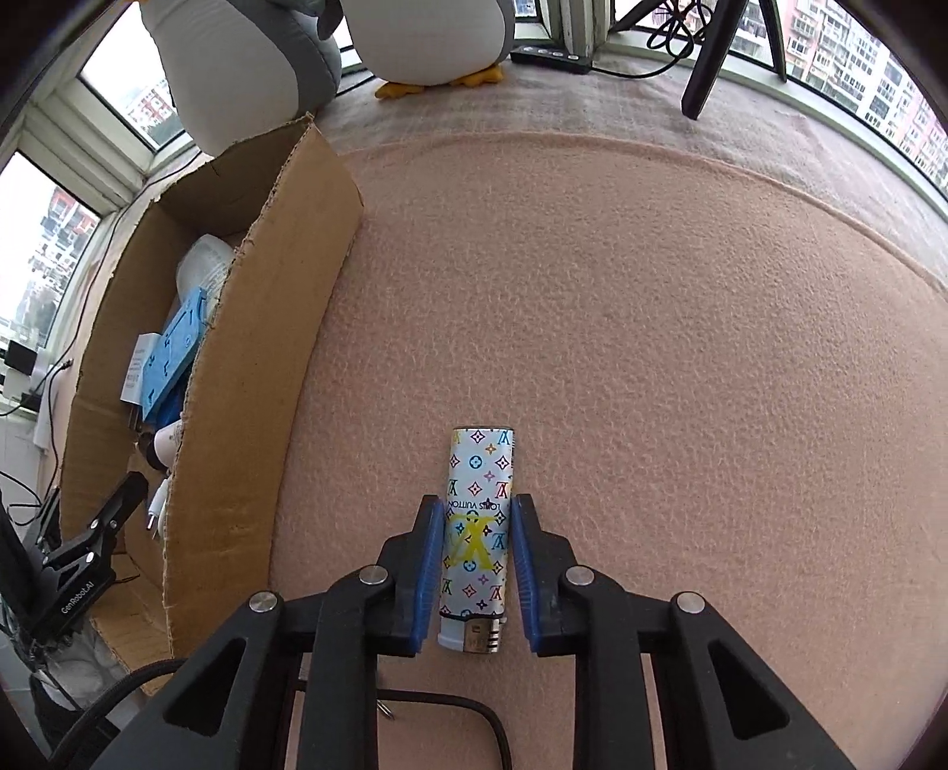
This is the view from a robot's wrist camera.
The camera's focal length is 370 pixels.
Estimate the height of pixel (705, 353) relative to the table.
Pixel (705, 353) is 0.0 cm above the table.

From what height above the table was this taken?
The lens's height over the table is 12.9 cm.

